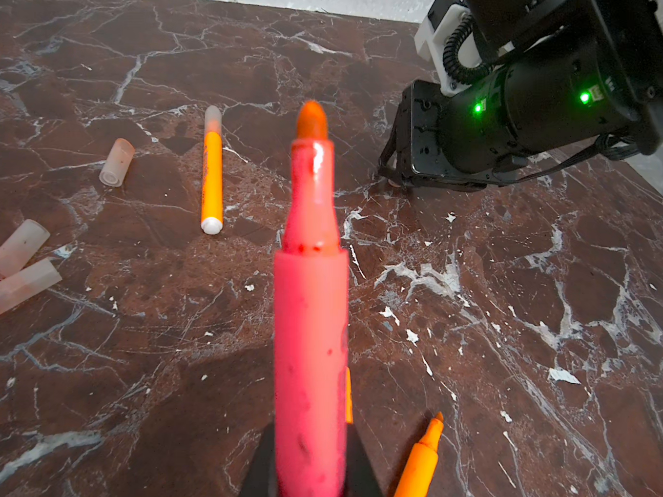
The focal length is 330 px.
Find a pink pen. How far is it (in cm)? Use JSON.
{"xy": [312, 260], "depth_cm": 6.1}
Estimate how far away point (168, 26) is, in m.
0.39
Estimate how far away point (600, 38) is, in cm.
14.8
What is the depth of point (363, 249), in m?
0.28
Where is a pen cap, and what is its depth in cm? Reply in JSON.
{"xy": [13, 254], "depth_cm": 19.9}
